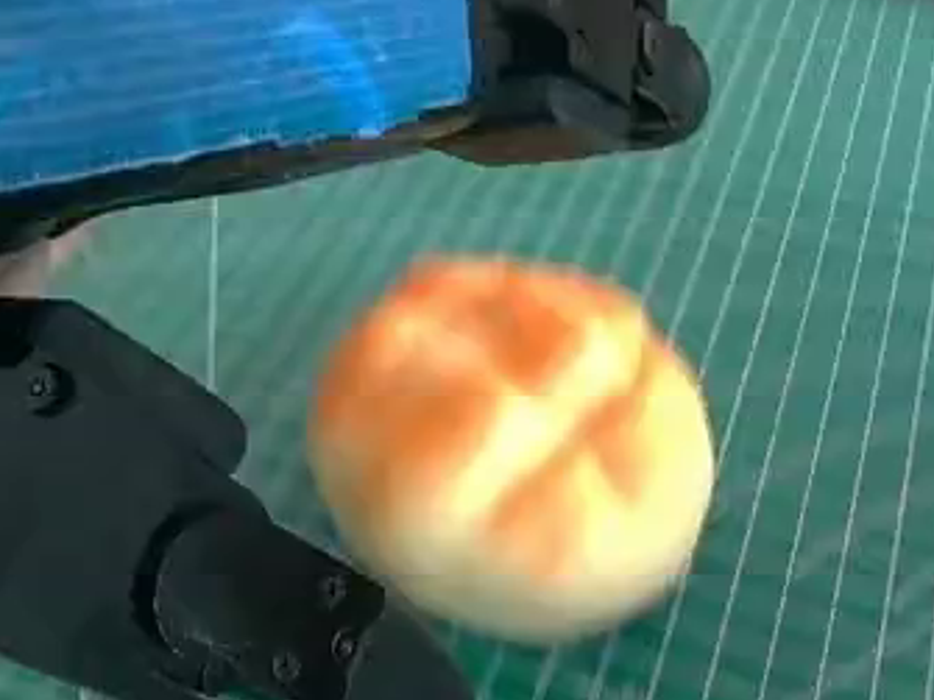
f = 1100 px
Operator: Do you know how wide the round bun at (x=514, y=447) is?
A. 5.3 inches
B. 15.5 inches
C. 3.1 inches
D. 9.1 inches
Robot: C
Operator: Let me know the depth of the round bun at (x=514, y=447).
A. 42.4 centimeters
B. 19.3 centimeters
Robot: B
